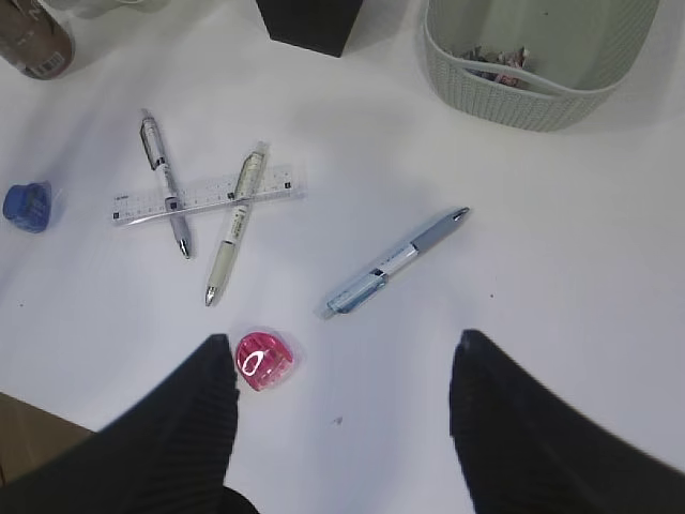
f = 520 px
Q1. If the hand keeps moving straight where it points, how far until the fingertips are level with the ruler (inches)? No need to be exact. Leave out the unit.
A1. 13

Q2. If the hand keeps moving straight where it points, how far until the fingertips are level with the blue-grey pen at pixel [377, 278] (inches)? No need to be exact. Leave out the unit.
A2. 10

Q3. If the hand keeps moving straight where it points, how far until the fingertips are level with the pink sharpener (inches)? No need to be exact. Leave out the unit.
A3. 9

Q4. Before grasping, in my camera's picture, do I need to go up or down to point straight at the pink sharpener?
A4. down

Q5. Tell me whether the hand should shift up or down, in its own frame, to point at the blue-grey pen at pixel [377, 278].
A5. down

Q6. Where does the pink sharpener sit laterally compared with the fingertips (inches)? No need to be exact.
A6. left: 2

